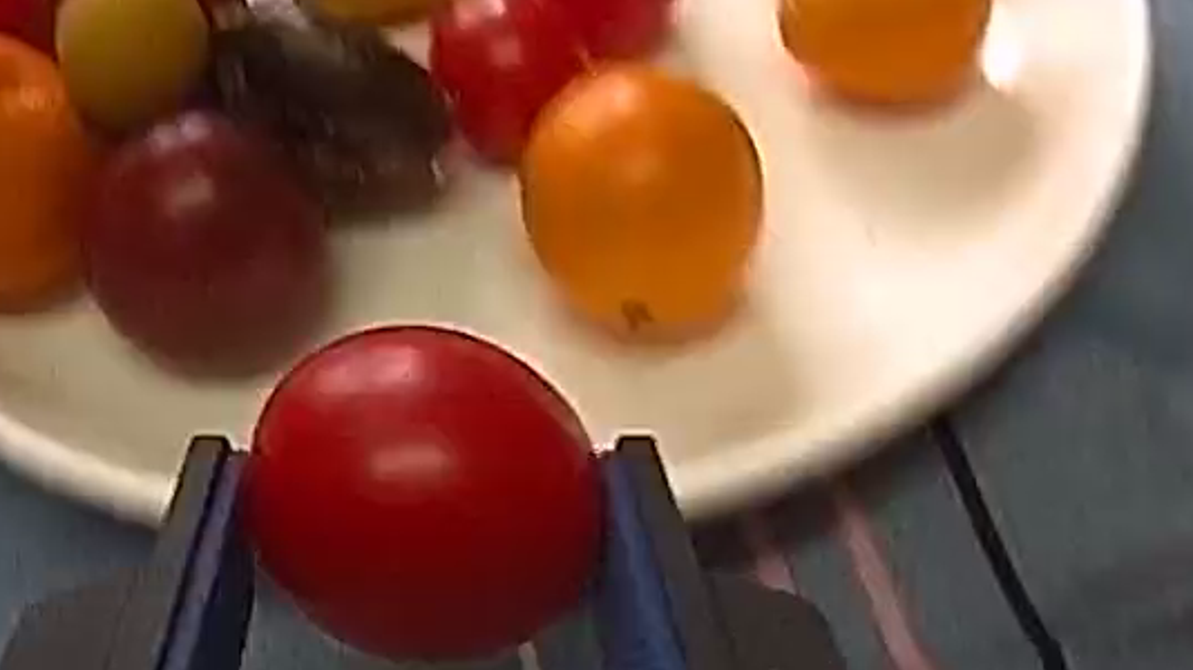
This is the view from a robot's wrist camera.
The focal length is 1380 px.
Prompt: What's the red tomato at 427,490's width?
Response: About 0.029 metres.

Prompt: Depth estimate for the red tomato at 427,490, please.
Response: About 0.107 metres.

